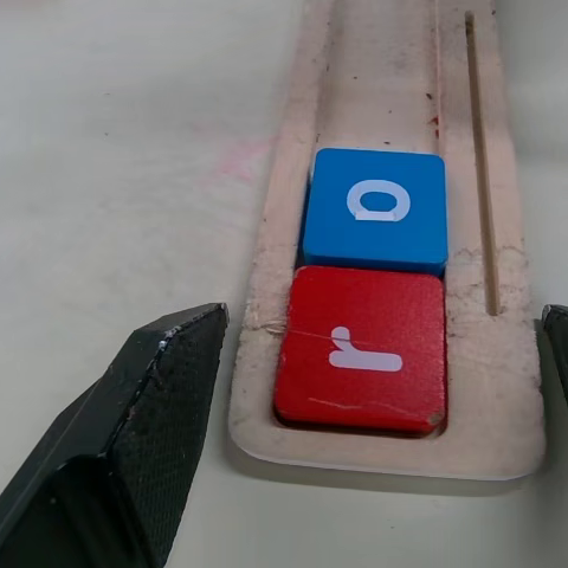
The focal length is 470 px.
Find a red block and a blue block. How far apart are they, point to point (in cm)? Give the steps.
Red block: pixel (361, 361), depth ≈ 8.8 cm
Blue block: pixel (376, 206), depth ≈ 10.3 cm
Difference across the image ≈ 3.2 cm
Depth difference = 10.3 - 8.8 = 1.5 cm
Total distance = √(difference across the image² + depth difference²) = √(3.2² + 1.5²) = 3.5 cm
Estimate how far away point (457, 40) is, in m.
0.137
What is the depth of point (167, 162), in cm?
11.6
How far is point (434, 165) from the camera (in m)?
0.109
